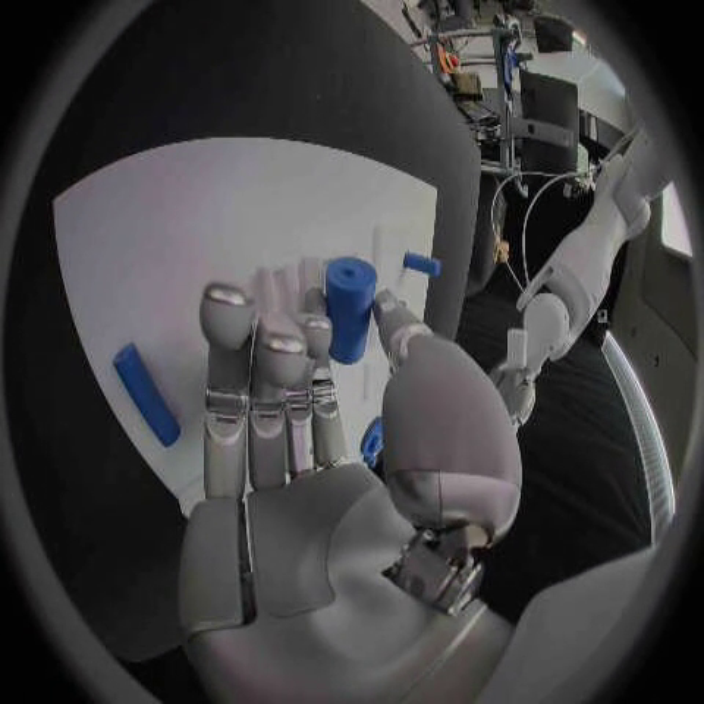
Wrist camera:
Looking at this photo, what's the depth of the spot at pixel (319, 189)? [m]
0.122 m
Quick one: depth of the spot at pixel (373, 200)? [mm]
160 mm
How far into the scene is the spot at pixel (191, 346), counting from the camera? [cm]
9.6 cm
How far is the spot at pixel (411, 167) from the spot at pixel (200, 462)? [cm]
31.8 cm
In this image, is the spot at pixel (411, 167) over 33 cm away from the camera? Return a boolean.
False
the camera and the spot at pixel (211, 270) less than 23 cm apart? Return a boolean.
True
